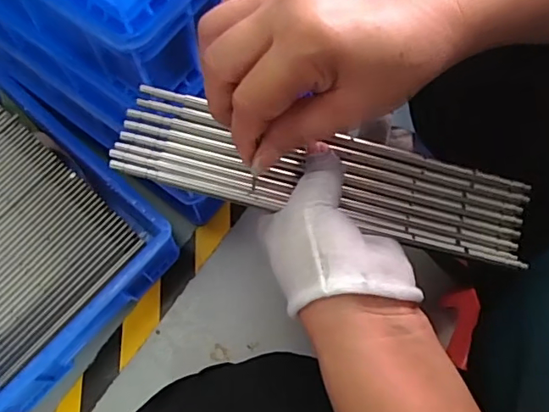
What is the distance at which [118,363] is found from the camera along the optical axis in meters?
0.666

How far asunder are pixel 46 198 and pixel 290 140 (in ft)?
1.789

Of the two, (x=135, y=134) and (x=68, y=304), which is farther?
(x=68, y=304)

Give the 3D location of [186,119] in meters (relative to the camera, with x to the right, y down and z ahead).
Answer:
(-0.055, -0.054, 0.319)

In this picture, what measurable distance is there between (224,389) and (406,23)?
0.222 m

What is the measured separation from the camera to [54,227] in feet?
2.277

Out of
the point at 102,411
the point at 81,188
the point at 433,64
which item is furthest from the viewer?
the point at 81,188

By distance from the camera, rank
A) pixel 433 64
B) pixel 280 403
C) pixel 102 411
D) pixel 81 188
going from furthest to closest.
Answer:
pixel 81 188
pixel 102 411
pixel 280 403
pixel 433 64

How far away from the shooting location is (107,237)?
0.698 metres

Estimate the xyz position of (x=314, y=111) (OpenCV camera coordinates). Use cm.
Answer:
(2.0, -4.7, 25.7)

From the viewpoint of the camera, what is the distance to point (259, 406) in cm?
29.3

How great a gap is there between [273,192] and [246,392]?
0.389ft

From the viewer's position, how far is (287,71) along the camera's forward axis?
0.234 metres

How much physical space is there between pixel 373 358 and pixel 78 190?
569 millimetres

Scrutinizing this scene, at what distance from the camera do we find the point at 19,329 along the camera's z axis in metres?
0.641

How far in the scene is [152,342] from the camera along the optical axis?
0.675 metres

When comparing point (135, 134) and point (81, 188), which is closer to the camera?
point (135, 134)

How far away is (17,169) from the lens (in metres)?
0.708

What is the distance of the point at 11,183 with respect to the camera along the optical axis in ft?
2.309

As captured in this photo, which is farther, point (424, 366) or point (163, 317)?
point (163, 317)

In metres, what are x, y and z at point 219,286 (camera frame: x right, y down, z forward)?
(-0.075, 0.110, 0.705)

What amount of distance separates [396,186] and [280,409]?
0.150m

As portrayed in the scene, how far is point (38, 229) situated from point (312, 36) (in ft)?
1.918
